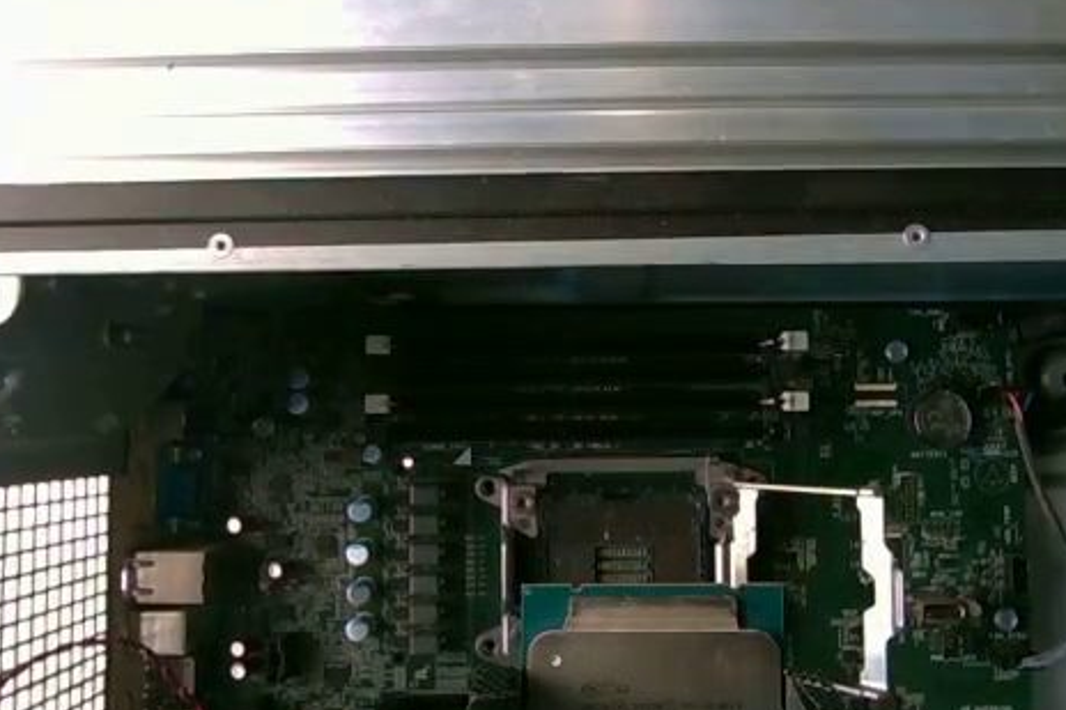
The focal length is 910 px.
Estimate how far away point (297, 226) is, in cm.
18.1
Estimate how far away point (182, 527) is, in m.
0.32
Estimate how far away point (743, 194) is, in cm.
17.8
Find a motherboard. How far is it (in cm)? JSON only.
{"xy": [403, 469], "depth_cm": 32.4}
